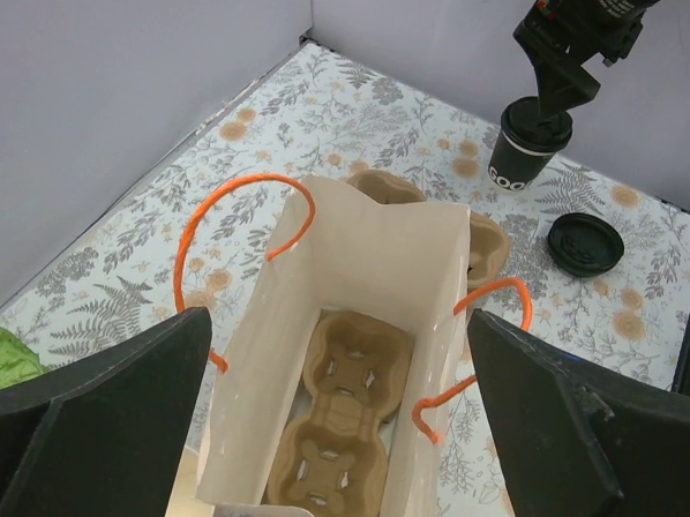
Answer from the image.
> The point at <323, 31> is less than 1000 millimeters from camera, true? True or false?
True.
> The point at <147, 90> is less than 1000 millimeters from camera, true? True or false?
True.
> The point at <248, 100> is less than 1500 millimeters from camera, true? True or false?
True.
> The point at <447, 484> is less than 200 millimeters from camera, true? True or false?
False.
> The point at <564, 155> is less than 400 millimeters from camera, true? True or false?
False.
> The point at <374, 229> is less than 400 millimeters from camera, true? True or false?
True.
